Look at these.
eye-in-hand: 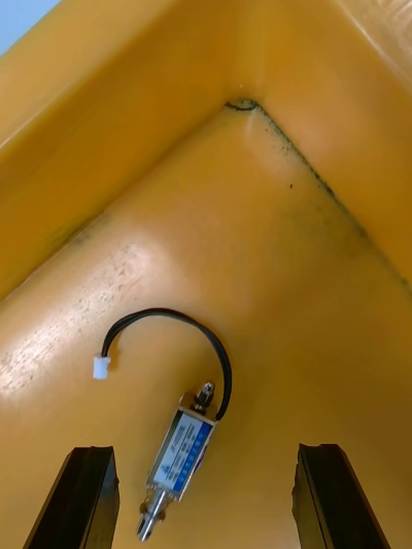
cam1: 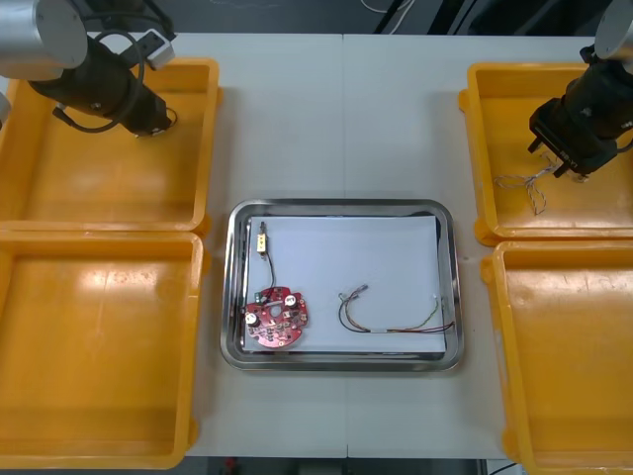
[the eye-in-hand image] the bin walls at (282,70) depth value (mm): 114
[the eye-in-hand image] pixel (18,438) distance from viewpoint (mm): 154
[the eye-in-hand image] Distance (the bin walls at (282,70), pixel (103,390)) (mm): 124
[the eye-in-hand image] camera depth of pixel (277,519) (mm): 149
